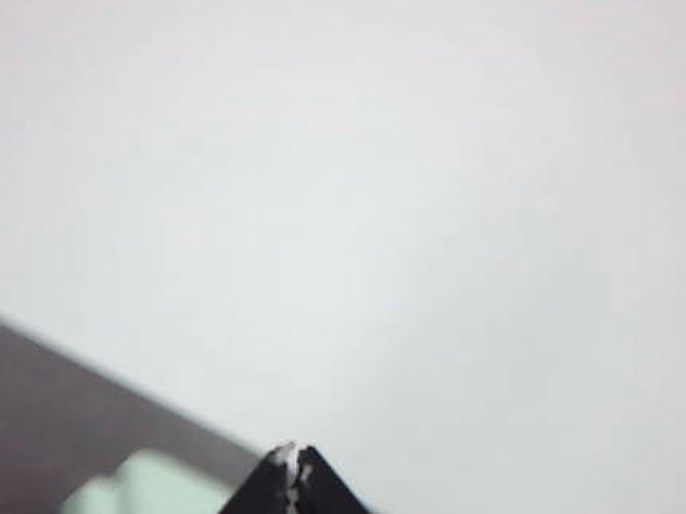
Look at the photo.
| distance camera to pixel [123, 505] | 379 millimeters |
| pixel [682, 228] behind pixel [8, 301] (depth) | 252 millimeters |
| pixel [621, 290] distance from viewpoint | 948 millimeters |
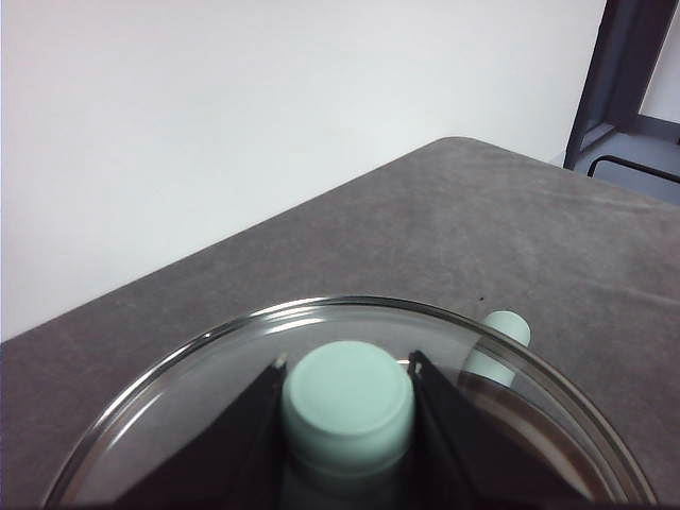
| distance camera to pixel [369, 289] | 539 millimeters |
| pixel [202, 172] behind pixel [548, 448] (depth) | 414 millimeters |
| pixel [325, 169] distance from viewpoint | 701 millimeters |
